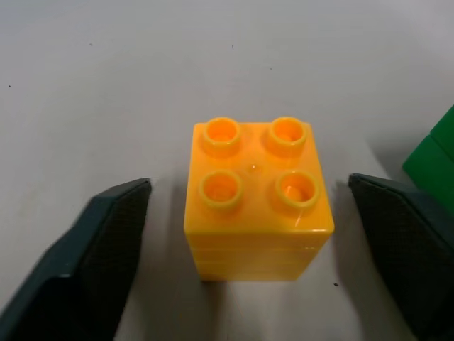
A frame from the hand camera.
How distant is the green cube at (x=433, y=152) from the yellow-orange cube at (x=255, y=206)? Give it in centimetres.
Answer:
6.8 centimetres.
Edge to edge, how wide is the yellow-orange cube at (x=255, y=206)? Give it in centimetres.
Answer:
3.3 centimetres.
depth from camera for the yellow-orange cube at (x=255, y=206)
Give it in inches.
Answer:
2.5 inches.
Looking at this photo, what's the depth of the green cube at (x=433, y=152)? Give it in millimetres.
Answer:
91 millimetres.
